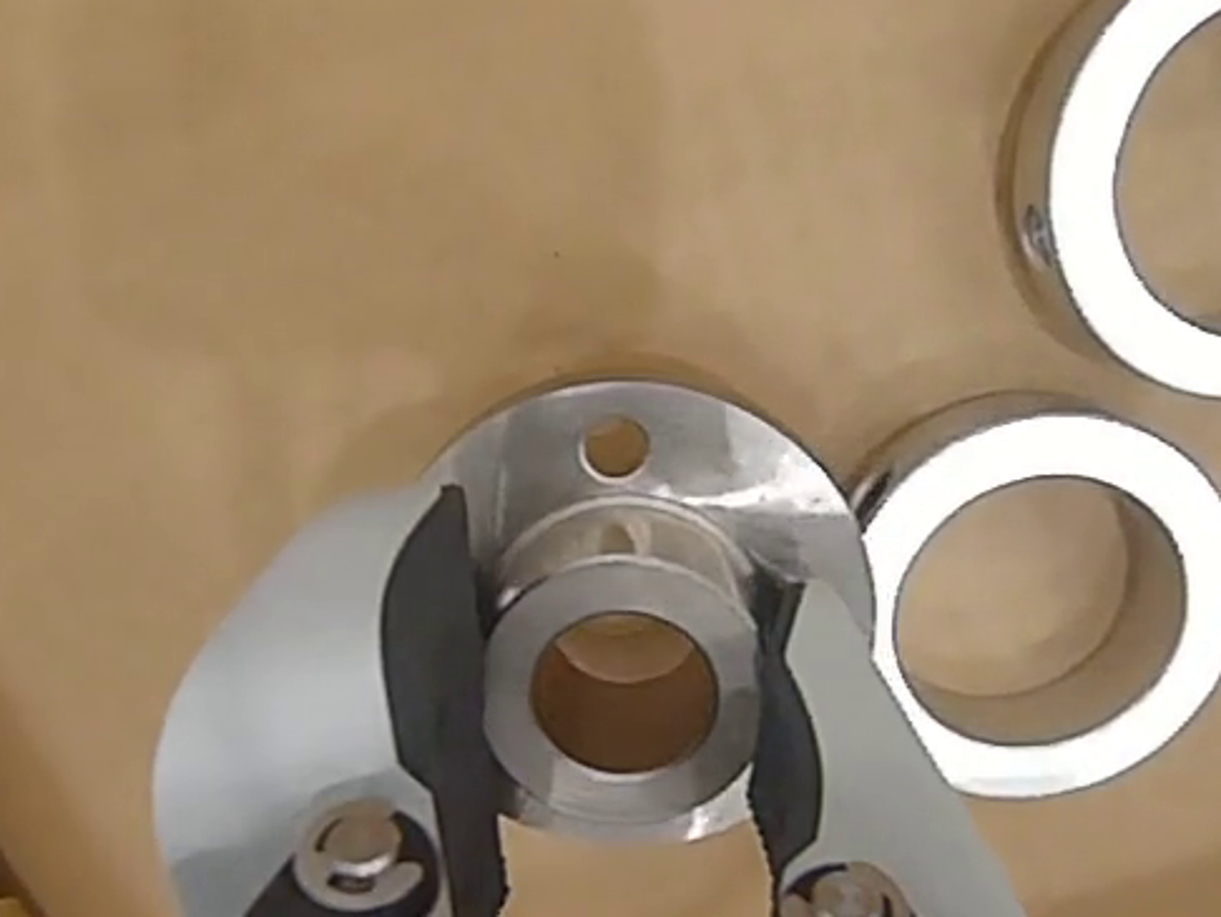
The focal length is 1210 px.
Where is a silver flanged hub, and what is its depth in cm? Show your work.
Position in the image: (631, 513)
Endpoints: (622, 381), (714, 831)
Apparent span = sqrt((714 - 622)**2 + (831 - 381)**2) = 459 px
True span ~ 5.3 cm
Depth = focal length * true span / apparent span = 1210 * 5.3 / 459 = 14.0 cm
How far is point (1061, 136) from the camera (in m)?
0.125
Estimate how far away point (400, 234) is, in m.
0.143
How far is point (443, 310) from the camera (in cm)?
14.6
